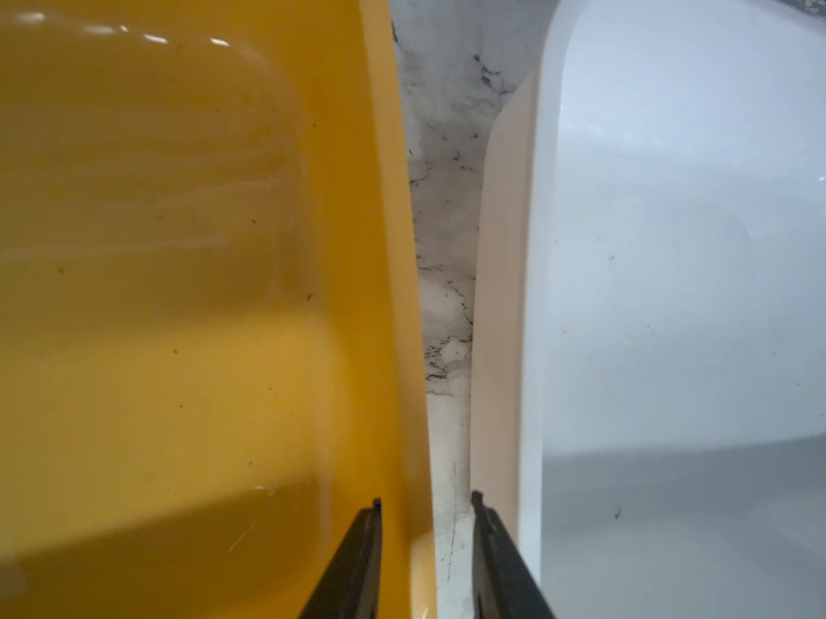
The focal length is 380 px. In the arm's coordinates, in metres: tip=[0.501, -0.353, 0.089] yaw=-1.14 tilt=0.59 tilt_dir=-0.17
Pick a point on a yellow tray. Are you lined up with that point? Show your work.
Yellow tray: at (147, 368)
Where the gripper would land: (418, 523)
Offset right in the image ≈ -0.078 m
Offset up in the image ≈ 0.032 m
Image right, in the arm's axes = (cos(yaw), sin(yaw)) = (cos(-1.14), sin(-1.14)) = (0.418, -0.909)
Image up, in the arm's axes = (-sin(yaw), cos(yaw)) = (0.909, 0.418)
Move = offset right · image right + offset up · image up = -0.078 · (0.418, -0.909) + 0.032 · (0.909, 0.418) = (-0.004, 0.084) m
New position = tip + move = (0.501, -0.353) + (-0.004, 0.084) = (0.497, -0.269) m
Distance to move = √((-0.004)² + 0.084²) = 0.084 m
Lined up (within 0.02 m)? 0.084 ≥ 0.02, so no
